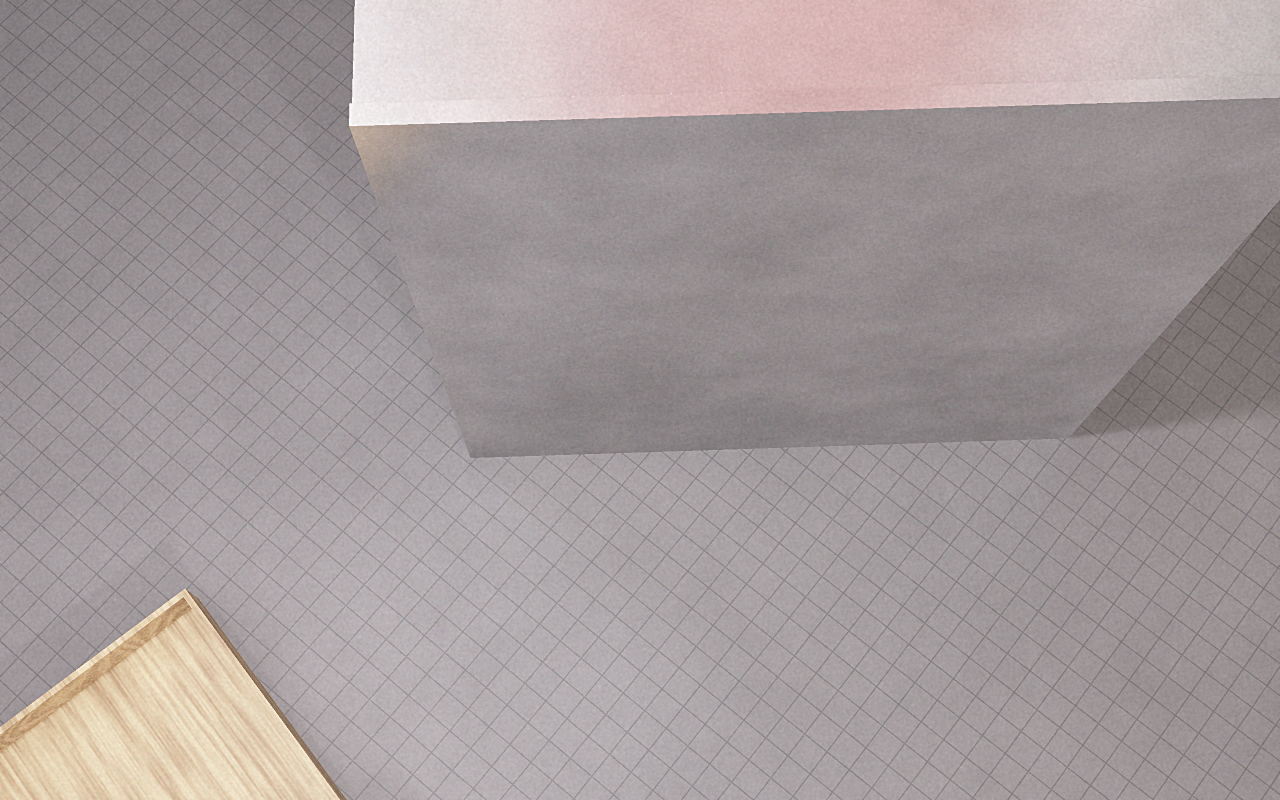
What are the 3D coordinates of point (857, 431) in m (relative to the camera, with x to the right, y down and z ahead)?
(0.089, 0.013, 0.640)

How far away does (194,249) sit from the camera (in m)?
0.69

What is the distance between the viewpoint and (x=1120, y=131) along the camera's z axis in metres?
0.40

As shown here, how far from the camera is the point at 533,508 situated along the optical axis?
2.133ft

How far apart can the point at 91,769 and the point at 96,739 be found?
1.2cm

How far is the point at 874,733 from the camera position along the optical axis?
2.036 feet

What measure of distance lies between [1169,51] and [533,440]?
0.32m

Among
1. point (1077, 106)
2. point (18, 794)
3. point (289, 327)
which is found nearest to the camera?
point (1077, 106)

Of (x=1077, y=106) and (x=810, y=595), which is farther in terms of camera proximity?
(x=810, y=595)

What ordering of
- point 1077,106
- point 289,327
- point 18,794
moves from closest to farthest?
1. point 1077,106
2. point 18,794
3. point 289,327

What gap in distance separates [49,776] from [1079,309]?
42.9 cm

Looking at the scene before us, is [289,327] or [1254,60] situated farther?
[289,327]

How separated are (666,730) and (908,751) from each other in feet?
0.32

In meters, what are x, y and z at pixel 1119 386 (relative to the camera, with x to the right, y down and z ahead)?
(0.206, -0.006, 0.667)

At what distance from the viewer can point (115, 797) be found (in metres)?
0.61

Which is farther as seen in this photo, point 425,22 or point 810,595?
point 810,595

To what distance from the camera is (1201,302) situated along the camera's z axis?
2.229 ft

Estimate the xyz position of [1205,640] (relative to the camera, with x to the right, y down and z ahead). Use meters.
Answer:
(0.230, 0.098, 0.632)

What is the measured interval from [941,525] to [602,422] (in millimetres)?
150

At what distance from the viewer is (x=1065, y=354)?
559 millimetres

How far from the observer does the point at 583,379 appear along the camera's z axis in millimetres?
567

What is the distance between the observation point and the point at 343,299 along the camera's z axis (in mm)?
680

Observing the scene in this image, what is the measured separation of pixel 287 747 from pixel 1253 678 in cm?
38.8
